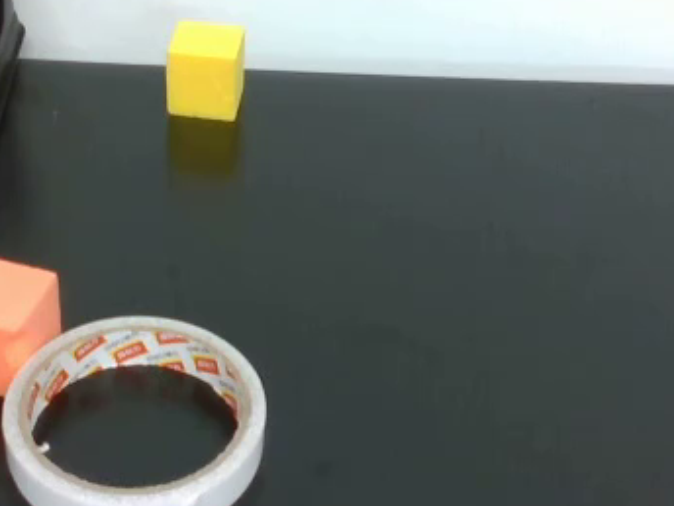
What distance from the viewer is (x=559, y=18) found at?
0.666 m

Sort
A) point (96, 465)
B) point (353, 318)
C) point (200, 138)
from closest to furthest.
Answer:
point (96, 465)
point (353, 318)
point (200, 138)

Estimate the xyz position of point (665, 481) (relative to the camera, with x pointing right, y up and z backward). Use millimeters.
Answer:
(120, -84, -440)

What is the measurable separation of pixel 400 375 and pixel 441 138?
0.566 ft

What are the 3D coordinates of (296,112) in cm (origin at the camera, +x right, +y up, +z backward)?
(-2.1, 7.2, -61.2)

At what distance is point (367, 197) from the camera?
1.844ft

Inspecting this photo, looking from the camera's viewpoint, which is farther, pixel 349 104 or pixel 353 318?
pixel 349 104

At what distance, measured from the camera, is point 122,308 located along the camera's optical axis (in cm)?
48.7

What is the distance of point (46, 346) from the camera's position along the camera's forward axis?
443mm

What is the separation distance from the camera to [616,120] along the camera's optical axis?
2.077ft

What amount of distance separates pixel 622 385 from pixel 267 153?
0.674ft

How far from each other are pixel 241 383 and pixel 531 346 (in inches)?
5.08

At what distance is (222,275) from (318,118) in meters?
0.133

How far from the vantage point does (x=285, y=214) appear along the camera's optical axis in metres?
0.546

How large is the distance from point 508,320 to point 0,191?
0.236 m

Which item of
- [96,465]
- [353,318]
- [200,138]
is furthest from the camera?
[200,138]

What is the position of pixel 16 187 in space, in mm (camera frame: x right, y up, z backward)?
(-147, 30, -542)

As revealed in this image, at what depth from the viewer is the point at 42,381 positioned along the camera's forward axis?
43.6 cm

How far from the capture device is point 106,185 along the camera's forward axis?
21.64 inches

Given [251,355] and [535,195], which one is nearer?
[251,355]

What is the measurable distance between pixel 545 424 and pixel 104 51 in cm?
34.6

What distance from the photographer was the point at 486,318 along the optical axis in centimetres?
50.3

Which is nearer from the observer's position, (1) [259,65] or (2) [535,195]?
(2) [535,195]
